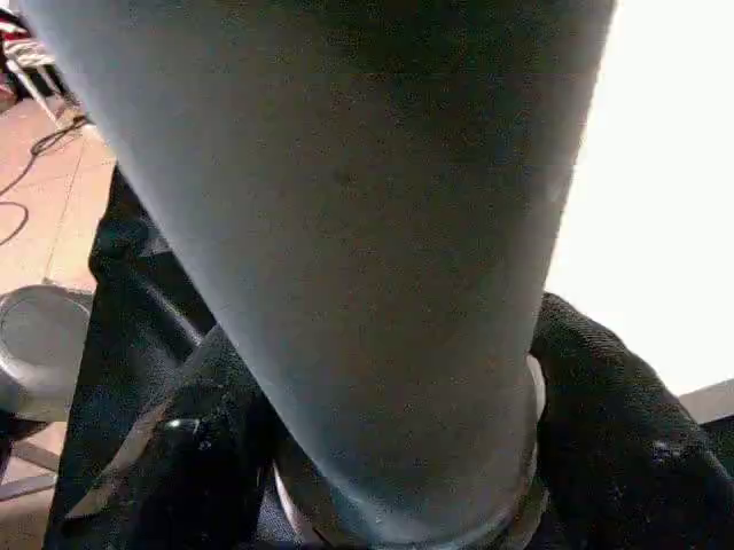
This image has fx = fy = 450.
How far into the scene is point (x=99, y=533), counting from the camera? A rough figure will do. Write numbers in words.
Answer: Five centimetres
